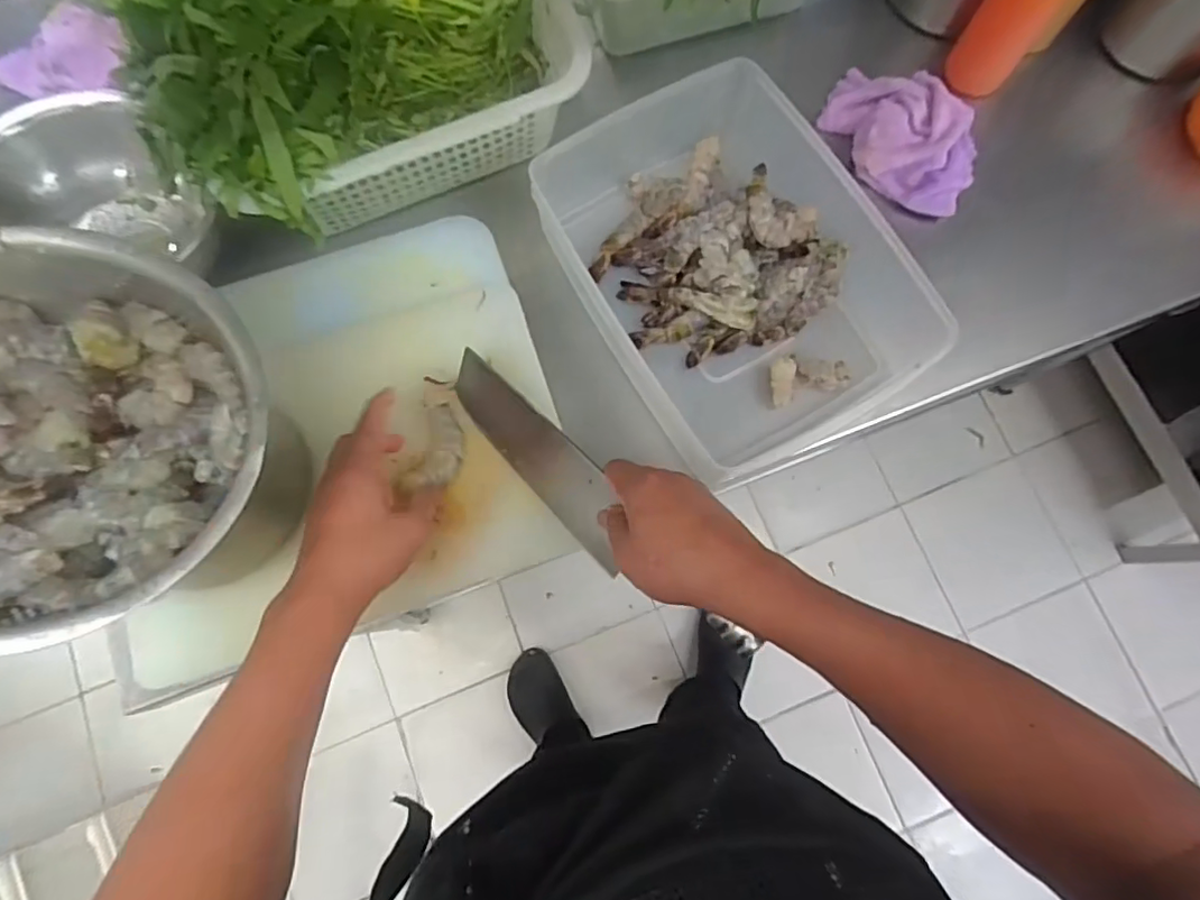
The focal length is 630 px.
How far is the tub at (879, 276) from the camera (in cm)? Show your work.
Edge pixels: (647, 95), (823, 441)
Real size ≈ 36.4 cm
Apparent size = sqrt((823 - 647)^2 + (441 - 95)^2) = 388 px
Depth = focal length * real size / apparent size = 630 * 36.4 / 388 = 59.1 cm
